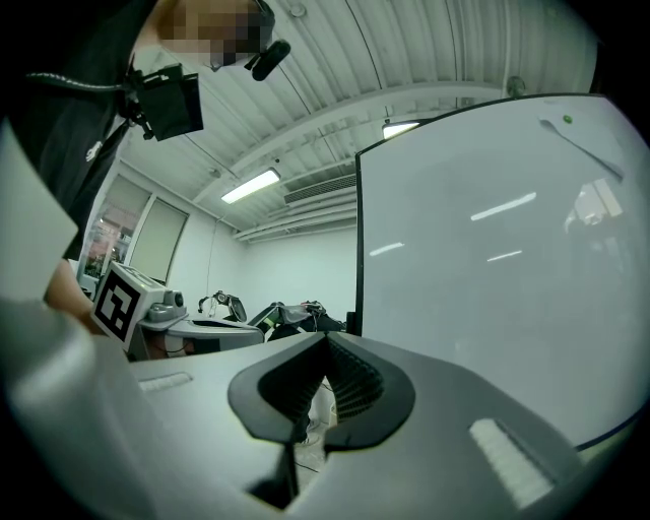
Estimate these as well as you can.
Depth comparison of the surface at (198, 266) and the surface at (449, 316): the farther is the surface at (198, 266).
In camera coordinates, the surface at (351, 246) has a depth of 2.58 m.
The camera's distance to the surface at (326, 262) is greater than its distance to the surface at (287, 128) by 1.42 m.
